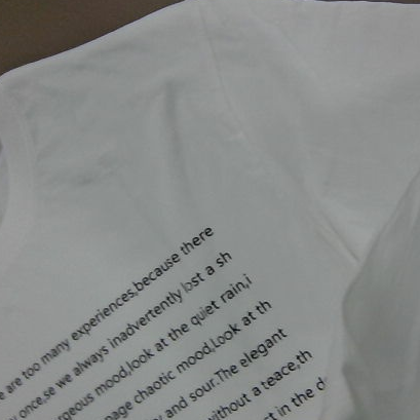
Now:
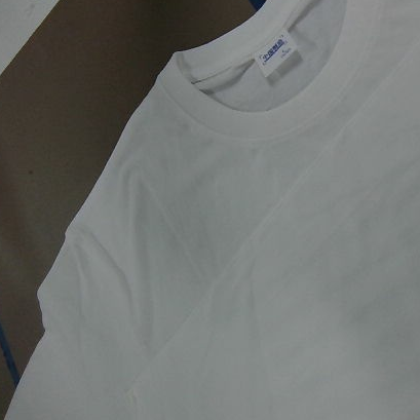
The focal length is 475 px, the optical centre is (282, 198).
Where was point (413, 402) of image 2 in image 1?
out of view
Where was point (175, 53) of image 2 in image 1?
out of view
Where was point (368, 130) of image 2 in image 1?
[40, 289]
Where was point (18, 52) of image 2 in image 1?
out of view
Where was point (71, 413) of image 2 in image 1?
out of view
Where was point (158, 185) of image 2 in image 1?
out of view
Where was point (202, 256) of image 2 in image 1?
out of view
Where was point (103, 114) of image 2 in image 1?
out of view
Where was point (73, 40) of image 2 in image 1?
out of view
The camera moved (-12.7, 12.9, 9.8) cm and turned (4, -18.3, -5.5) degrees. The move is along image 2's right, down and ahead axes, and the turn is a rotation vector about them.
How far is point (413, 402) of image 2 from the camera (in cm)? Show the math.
Same point in image 1: out of view, so can't triangulate
Depth ~ 28.6 cm
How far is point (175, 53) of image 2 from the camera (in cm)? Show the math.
Same point in image 1: out of view, so can't triangulate
Depth ~ 38.6 cm
